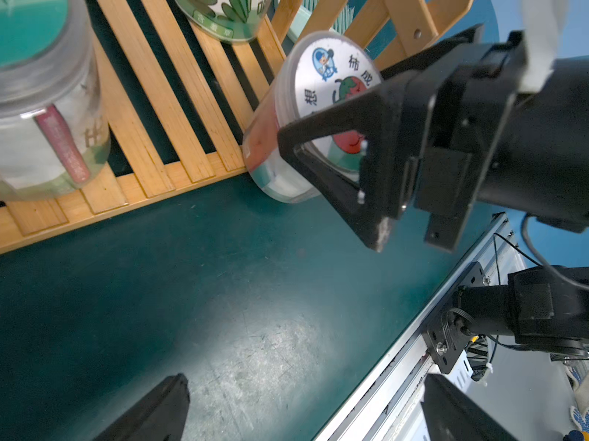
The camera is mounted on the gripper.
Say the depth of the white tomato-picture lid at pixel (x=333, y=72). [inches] Its depth is about 6.2 inches.
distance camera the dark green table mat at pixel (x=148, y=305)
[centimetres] About 17.1 centimetres from the camera.
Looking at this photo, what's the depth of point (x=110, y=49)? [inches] I'd say 7.6 inches.
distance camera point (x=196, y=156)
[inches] About 7.6 inches from the camera.
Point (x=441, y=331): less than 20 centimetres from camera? no
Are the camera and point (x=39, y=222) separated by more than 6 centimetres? yes
